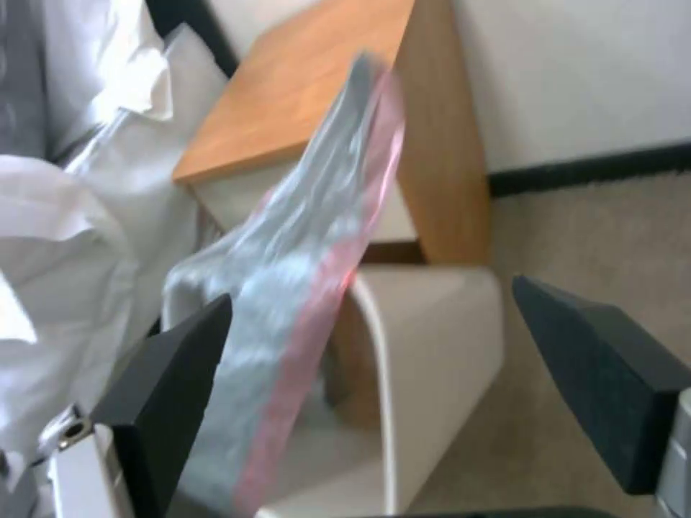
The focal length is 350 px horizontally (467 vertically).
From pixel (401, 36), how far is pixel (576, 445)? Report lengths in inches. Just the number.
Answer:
20.1
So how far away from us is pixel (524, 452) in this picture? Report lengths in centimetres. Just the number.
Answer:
55.3
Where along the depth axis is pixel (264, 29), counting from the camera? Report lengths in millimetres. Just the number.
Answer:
738
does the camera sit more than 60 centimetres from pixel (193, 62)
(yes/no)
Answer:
Yes.
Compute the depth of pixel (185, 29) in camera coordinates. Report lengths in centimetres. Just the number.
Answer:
71.8
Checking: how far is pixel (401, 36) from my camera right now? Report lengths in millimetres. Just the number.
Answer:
411
